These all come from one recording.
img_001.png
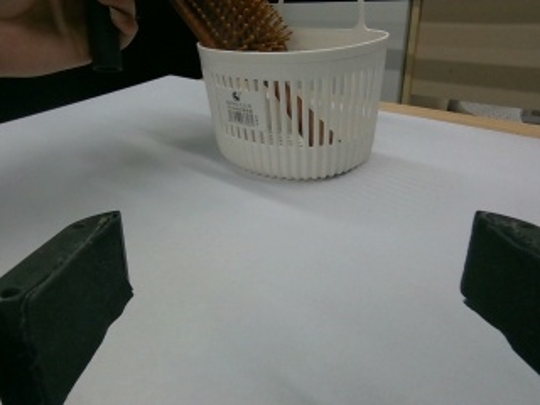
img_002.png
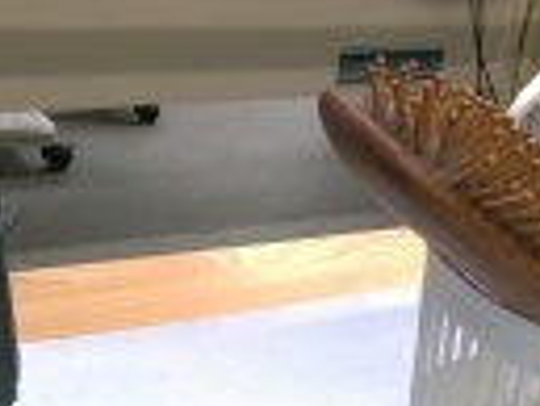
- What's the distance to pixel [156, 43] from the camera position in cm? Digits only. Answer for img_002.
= 148.0
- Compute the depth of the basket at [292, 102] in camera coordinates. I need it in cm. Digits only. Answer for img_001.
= 26.4
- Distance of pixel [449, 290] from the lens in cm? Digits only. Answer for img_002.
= 29.6
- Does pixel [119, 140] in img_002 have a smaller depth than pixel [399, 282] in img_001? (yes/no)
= no
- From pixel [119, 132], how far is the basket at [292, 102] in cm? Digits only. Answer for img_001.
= 25.8
